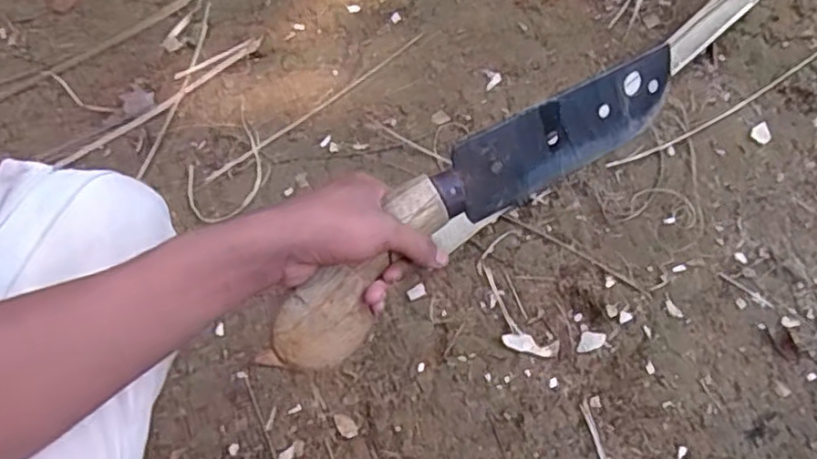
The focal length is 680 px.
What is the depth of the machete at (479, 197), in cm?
51.9
